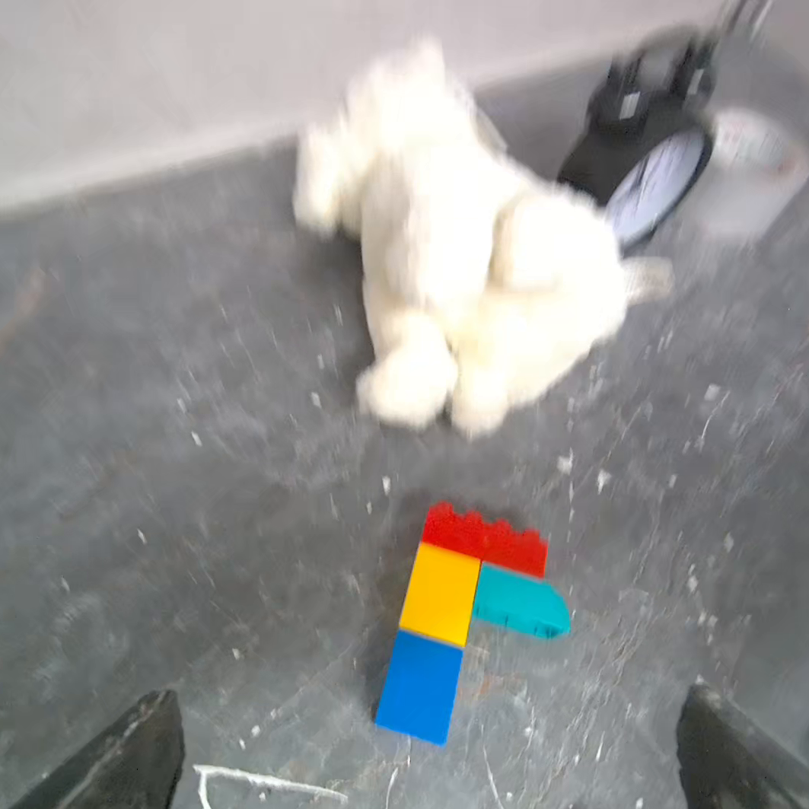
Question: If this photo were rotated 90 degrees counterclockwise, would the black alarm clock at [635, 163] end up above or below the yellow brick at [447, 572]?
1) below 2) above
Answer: 2) above

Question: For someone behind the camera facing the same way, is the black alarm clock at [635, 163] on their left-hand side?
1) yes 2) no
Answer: 2) no

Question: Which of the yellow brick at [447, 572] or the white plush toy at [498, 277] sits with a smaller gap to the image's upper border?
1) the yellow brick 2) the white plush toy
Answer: 2) the white plush toy

